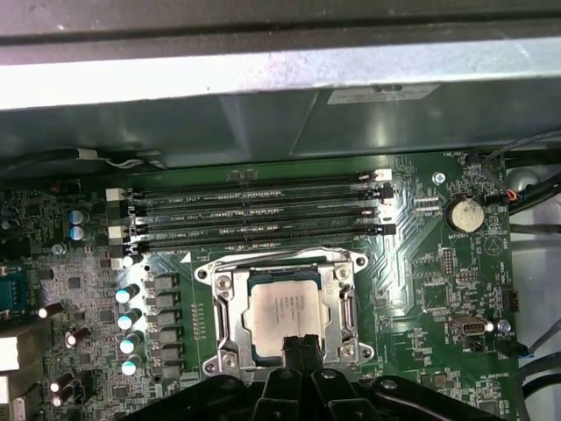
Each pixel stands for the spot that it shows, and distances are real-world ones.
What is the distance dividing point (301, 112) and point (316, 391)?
86 mm

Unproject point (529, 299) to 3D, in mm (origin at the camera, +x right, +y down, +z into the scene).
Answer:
(169, 57, 231)

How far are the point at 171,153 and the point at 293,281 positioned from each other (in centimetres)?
9.7

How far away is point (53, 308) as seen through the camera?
19.7cm

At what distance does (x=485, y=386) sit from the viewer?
216 mm

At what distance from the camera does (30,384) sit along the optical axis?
0.191 m

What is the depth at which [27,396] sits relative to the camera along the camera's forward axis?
0.627 ft

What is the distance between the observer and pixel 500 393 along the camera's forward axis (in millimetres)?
216

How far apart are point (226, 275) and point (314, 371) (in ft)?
0.325

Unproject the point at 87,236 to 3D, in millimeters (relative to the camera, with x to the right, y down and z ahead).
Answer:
(-113, 12, 203)

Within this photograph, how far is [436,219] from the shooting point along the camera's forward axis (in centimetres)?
21.3

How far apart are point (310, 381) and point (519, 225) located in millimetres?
196

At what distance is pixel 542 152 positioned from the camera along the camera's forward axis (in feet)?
0.762

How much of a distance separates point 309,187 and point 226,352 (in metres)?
0.109

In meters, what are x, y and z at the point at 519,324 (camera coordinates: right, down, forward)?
(0.161, 0.073, 0.230)

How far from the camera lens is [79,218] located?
0.195 metres

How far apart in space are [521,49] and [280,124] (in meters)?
0.079

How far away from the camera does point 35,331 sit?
0.190 meters
